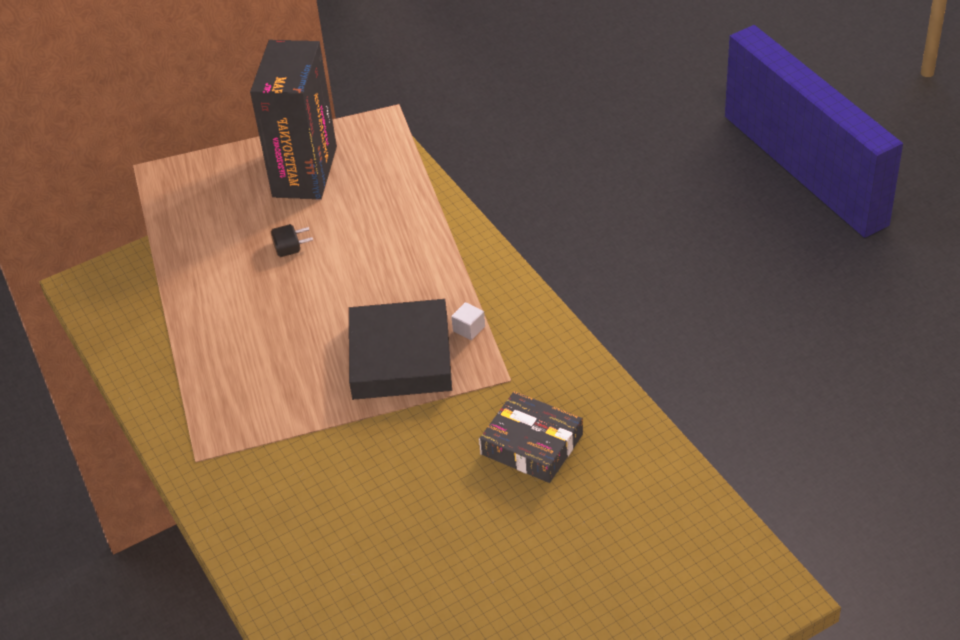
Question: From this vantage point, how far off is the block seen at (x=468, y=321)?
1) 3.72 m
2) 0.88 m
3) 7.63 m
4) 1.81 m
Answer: 4

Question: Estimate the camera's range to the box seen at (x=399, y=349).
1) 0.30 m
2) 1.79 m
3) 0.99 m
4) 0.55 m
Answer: 2

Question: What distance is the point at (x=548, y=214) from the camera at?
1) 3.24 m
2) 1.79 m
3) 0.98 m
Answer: 1

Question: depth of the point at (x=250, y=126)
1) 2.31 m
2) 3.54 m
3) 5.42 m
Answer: 1

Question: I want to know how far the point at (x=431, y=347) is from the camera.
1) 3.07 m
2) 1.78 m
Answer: 2

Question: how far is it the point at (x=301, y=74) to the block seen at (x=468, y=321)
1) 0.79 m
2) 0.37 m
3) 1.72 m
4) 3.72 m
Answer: 2

